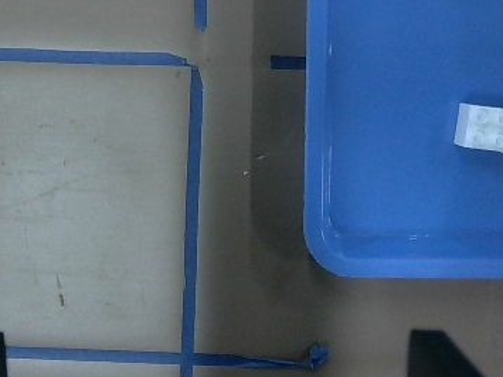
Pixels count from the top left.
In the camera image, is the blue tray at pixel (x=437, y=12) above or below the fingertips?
above
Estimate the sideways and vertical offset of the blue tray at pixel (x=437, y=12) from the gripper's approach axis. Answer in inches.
right 7.8, up 3.6
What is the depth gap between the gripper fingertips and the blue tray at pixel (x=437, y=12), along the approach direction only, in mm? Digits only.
347
